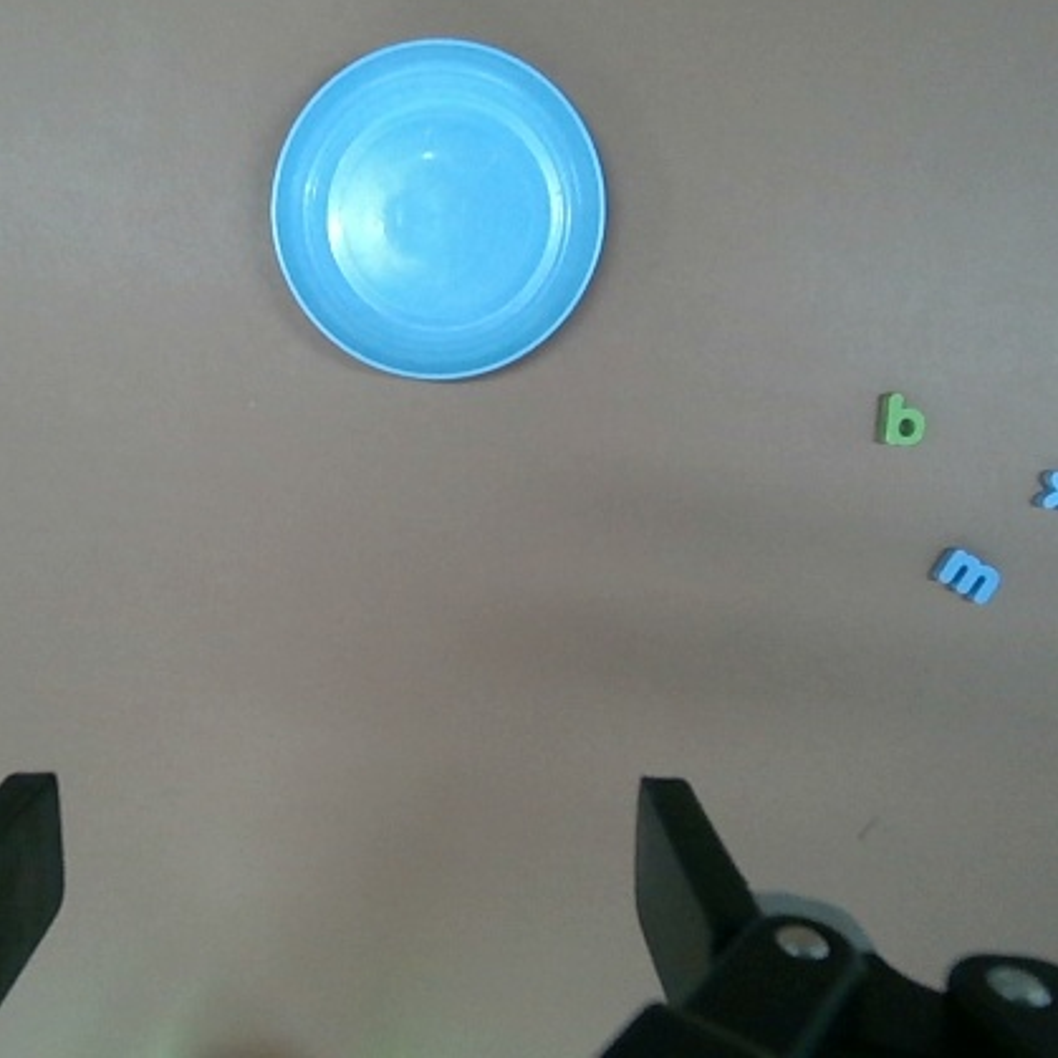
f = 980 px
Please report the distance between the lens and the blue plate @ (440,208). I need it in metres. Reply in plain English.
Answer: The blue plate @ (440,208) has a depth from the camera of 0.602 metres.
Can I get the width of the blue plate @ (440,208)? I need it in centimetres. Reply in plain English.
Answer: In reality, the blue plate @ (440,208) is 20.2 centimetres wide.
